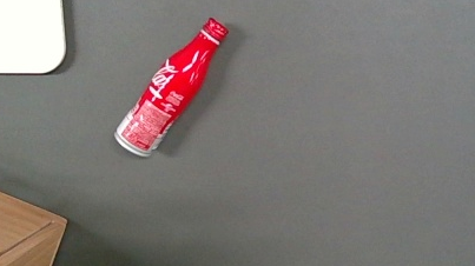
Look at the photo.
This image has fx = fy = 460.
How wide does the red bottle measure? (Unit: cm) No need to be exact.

Approx. 5 cm.

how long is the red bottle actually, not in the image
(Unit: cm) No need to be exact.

Approx. 19 cm.

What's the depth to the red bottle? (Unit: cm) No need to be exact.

Approx. 53 cm.

